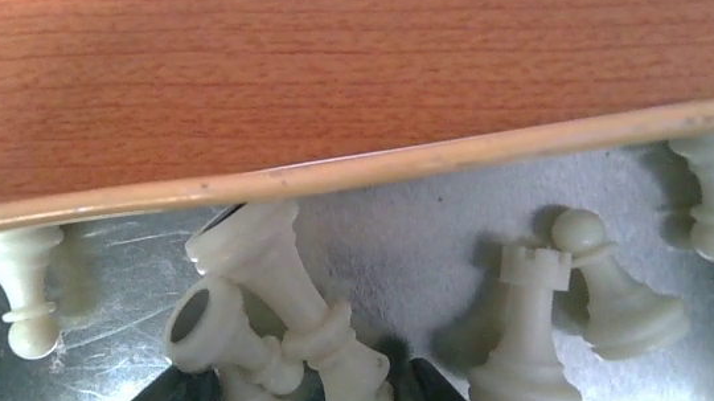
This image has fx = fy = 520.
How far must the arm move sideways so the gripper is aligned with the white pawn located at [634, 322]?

5.1 centimetres right

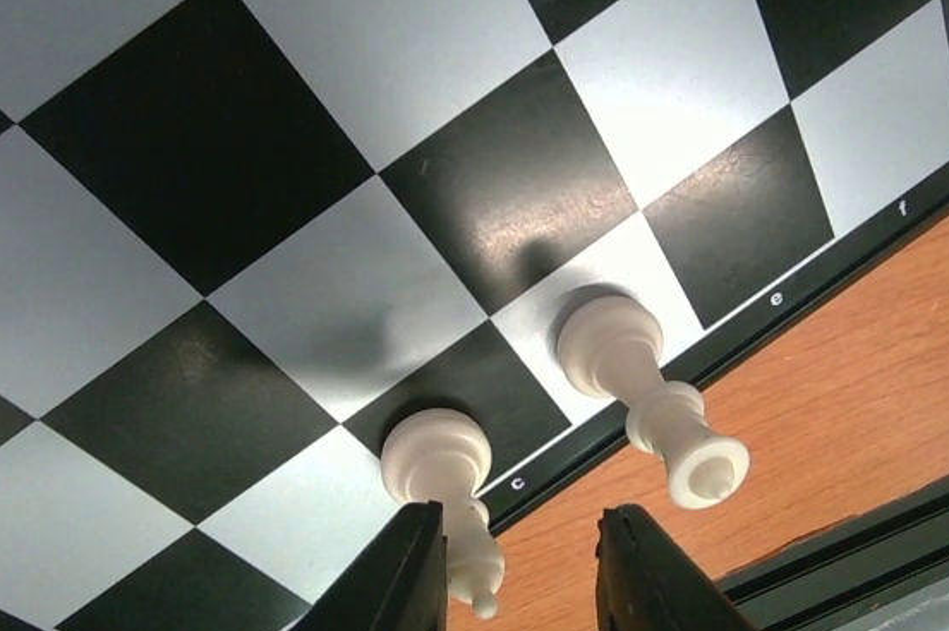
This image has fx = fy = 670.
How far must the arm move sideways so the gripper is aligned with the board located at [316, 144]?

2.9 centimetres left

